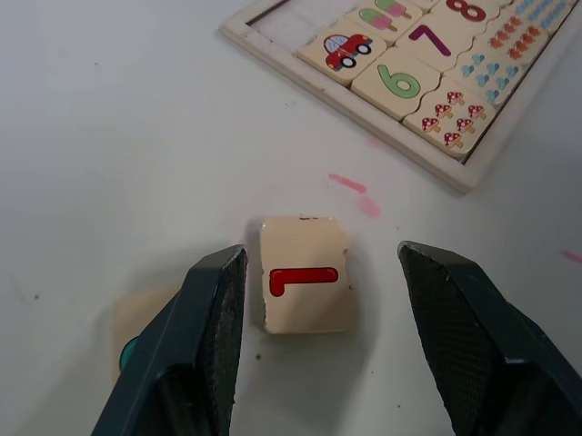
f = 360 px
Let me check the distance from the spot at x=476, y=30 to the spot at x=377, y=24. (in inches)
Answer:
2.0 in or so.
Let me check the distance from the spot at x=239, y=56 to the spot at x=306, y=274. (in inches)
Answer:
3.9 in or so.
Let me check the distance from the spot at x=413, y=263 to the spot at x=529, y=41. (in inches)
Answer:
6.1 in or so.
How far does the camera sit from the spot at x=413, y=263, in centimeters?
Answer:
9.0 cm, roughly.
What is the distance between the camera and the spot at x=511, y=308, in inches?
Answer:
It's about 2.5 in away.
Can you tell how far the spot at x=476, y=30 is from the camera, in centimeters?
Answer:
Approximately 17.3 cm.
